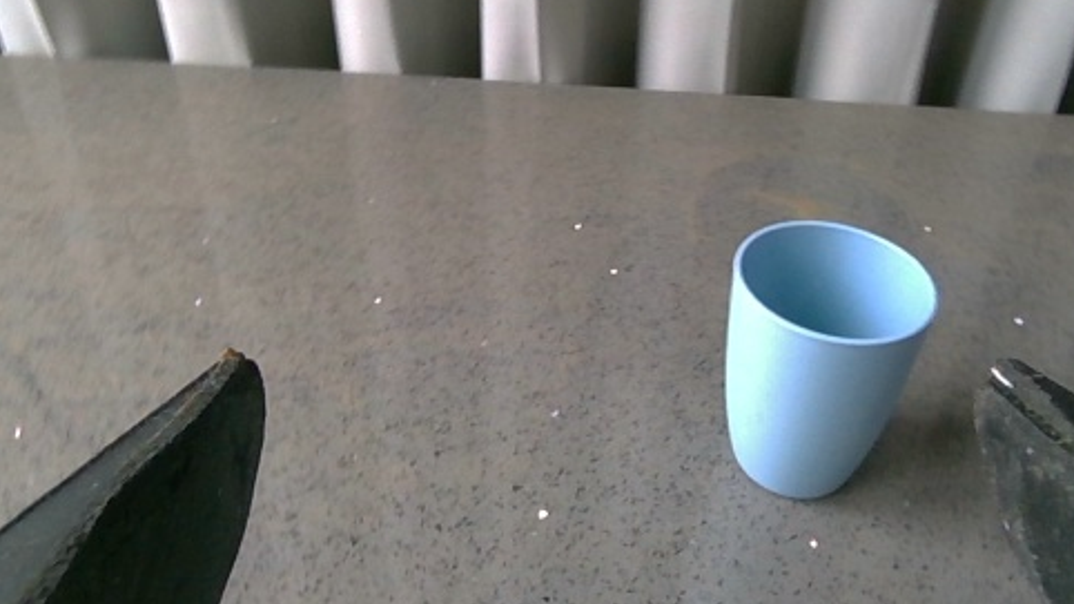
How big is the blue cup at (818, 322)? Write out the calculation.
Actual size ≈ 11.6 cm
Edges: (751, 477), (859, 229)
Apparent size = √((859 - 751)² + (477 - 229)²) = 270 px
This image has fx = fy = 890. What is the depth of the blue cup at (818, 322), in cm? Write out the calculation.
Distance = focal length × actual size / apparent size = 890 × 11.6 / 270 = 38.2 cm
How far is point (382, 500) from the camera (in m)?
0.38
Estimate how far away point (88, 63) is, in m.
0.78
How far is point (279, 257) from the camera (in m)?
0.53
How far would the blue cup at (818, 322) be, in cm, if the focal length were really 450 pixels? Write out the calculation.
Distance = focal length × actual size / apparent size = 450 × 11.6 / 270 = 19.3 cm
